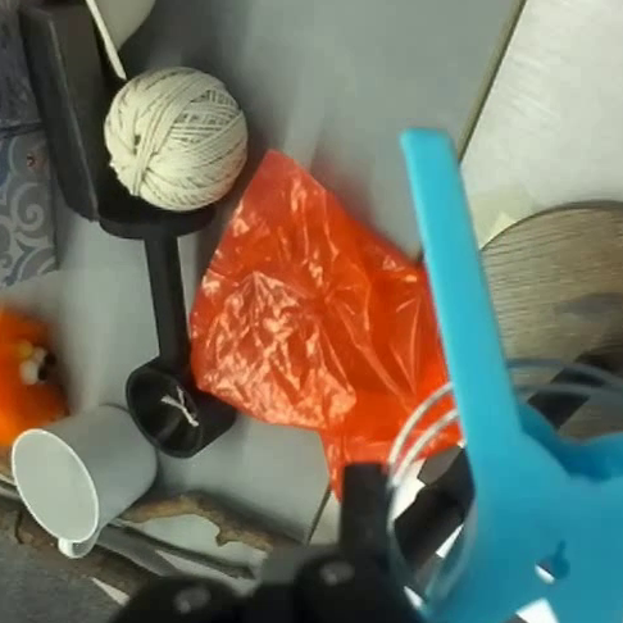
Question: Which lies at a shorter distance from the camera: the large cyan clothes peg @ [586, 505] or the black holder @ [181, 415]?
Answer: Should be the large cyan clothes peg.

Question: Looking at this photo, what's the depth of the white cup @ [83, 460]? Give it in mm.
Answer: I'd say 672 millimeters.

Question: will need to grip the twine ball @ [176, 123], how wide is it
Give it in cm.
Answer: Around 8.1 centimeters across.

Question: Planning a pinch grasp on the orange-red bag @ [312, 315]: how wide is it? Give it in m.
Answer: Approximately 0.155 meters.

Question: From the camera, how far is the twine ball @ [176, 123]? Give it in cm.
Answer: That's 52.0 centimeters.

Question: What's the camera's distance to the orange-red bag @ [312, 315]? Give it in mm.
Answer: 565 millimeters from the camera.

